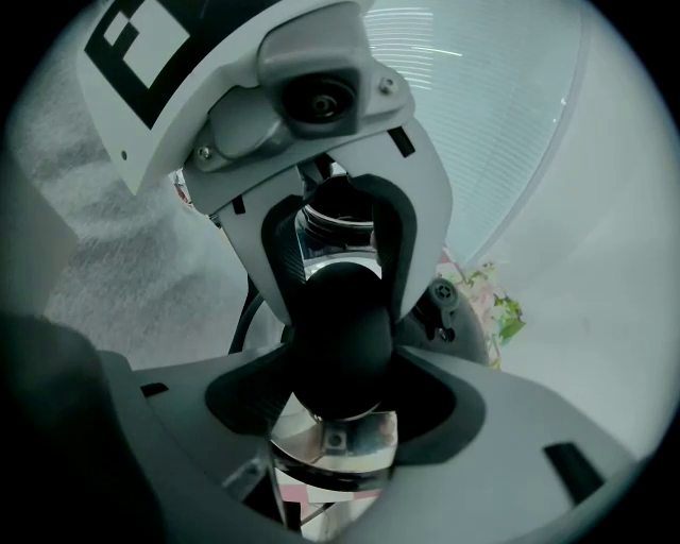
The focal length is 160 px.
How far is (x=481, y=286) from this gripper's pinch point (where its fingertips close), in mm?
308

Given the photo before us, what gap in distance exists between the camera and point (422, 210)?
0.076 meters

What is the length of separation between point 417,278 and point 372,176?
0.066m

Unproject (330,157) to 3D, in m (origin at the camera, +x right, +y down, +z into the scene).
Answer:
(-0.005, -0.054, 0.069)

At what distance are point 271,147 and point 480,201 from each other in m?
0.692

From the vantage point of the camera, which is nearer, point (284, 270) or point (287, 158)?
point (287, 158)

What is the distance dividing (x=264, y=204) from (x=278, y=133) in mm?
36

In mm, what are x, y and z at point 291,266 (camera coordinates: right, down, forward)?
(-35, -3, 112)

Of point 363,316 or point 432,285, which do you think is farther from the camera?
point 432,285

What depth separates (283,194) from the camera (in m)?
0.075

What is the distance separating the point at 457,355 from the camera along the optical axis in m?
0.086

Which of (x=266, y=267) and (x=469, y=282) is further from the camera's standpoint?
(x=469, y=282)

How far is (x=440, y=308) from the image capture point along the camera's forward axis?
0.103 metres

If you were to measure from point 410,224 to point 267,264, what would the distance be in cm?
8.8

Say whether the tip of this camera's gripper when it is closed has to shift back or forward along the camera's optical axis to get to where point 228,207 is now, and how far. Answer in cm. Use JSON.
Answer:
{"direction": "back", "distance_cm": 2.9}

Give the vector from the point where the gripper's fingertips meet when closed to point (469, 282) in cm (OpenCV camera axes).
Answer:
(26.4, -2.9, 16.5)

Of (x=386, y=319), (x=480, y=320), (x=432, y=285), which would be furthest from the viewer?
(x=480, y=320)

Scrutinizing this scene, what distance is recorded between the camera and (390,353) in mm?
77

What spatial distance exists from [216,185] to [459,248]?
2.680 feet

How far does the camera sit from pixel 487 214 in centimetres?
45.7

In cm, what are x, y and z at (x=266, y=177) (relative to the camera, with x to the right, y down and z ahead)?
(-3.7, -4.6, 6.9)

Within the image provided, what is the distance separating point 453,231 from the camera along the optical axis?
598mm

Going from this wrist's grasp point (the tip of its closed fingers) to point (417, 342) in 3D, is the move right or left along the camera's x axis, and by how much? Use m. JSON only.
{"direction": "right", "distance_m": 0.057}

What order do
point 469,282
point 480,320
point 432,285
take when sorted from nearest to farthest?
point 432,285 < point 480,320 < point 469,282

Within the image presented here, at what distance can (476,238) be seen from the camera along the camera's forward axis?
0.542 metres

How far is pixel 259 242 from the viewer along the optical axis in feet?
0.292

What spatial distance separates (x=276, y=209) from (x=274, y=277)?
0.141 ft
